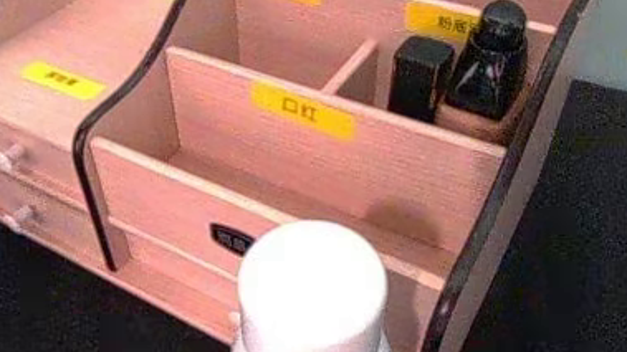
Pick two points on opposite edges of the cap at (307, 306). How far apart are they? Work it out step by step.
Real size ≈ 3.2 cm
Endpoints: (242, 306), (382, 306)
Size in pixels = 382 − 242 = 140 px
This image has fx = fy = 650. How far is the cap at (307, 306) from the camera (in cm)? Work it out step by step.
Distance = focal length × real size / size in pixels = 650 × 3.2 / 140 = 14.9 cm
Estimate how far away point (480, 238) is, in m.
0.22
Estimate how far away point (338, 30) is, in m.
0.32
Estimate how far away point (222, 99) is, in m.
0.30
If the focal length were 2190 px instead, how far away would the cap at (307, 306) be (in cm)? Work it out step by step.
Distance = focal length × real size / size in pixels = 2190 × 3.2 / 140 = 50.1 cm
